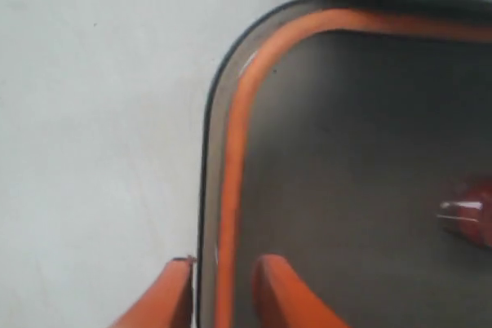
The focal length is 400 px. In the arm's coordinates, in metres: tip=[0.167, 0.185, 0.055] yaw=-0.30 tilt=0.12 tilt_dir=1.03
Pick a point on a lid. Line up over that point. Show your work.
Lid: at (354, 163)
Where the gripper would land: (224, 232)
Error right in the picture ≈ 0.059 m
Error up in the picture ≈ 0.025 m
Picture right, in the arm's axes = (cos(yaw), sin(yaw)) = (cos(-0.30), sin(-0.30)) = (0.955, -0.296)
Picture up, in the arm's axes = (-sin(yaw), cos(yaw)) = (0.296, 0.955)
Move = error right * picture right + error up * picture up = 0.059 * (0.955, -0.296) + 0.025 * (0.296, 0.955) = (0.064, 0.006) m
Goal = tip + move = (0.167, 0.185) + (0.064, 0.006) = (0.231, 0.191) m
Length of the move = sqrt(0.064^2 + 0.006^2) = 0.064 m
Lined up before the move (within 0.02 m)? 0.064 >= 0.02, so no
